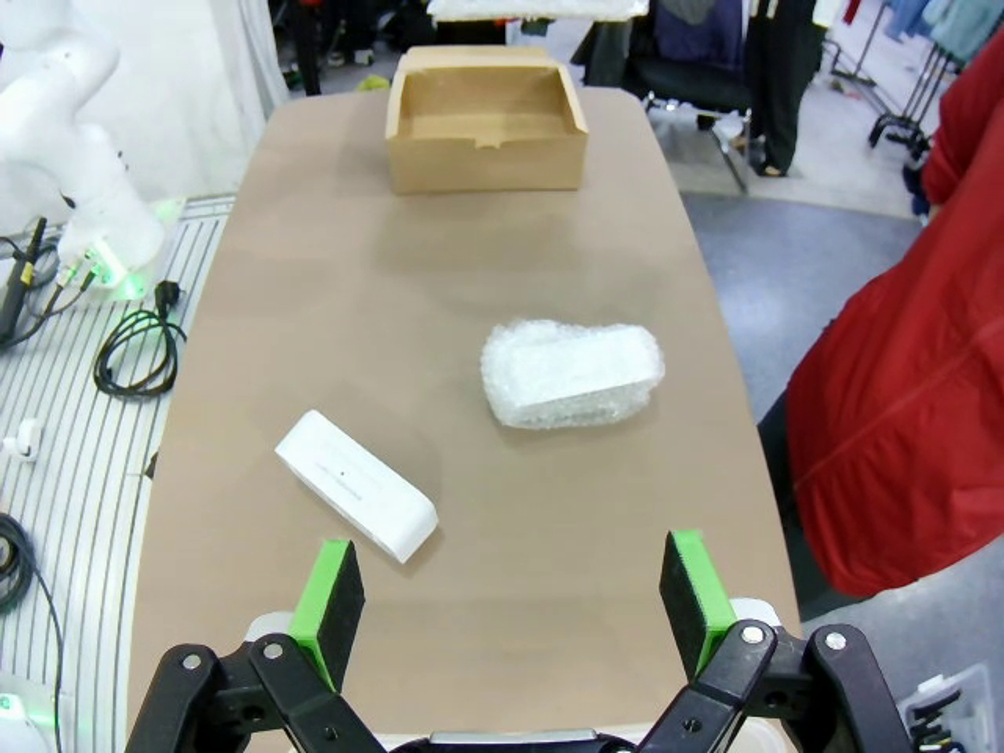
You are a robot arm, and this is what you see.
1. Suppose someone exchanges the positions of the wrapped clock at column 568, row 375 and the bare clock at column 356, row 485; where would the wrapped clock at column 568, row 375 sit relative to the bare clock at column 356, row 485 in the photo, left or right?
left
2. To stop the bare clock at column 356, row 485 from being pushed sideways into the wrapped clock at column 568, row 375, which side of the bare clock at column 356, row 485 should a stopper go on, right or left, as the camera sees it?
right
